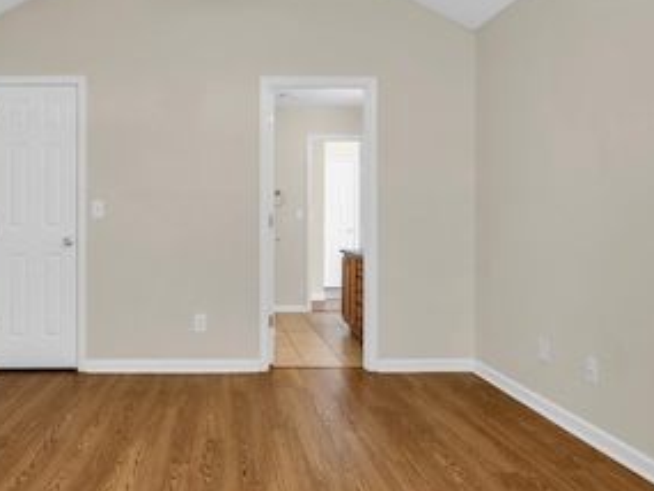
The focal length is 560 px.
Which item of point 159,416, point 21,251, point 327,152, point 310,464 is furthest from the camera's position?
point 327,152

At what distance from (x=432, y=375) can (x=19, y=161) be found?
10.4 feet

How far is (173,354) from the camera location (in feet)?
12.3

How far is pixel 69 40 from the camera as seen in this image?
349 cm

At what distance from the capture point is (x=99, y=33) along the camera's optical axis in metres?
3.52

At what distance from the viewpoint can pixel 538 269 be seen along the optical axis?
342 cm

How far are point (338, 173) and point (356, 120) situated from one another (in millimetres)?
1282

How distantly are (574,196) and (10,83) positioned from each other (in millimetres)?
3481

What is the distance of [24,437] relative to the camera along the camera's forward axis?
253 cm

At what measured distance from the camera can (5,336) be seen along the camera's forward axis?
11.6ft

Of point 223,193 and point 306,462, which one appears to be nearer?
point 306,462

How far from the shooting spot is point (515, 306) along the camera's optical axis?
3.67 m

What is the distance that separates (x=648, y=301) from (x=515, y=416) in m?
1.02

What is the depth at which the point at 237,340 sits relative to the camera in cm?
384

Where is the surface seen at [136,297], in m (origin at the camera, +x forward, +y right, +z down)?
(3.69, -1.33, 0.35)

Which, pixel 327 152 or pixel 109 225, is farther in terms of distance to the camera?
pixel 327 152

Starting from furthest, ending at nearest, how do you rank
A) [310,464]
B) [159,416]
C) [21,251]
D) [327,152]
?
[327,152] → [21,251] → [159,416] → [310,464]

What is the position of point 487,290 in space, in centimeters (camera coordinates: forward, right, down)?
(400, 101, 28)

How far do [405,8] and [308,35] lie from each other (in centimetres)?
70

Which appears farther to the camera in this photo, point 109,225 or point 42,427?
point 109,225

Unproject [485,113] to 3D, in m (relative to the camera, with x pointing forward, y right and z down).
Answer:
(3.96, 1.01, -0.90)

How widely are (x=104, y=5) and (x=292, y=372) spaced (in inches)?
111

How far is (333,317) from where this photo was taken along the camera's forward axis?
627 centimetres
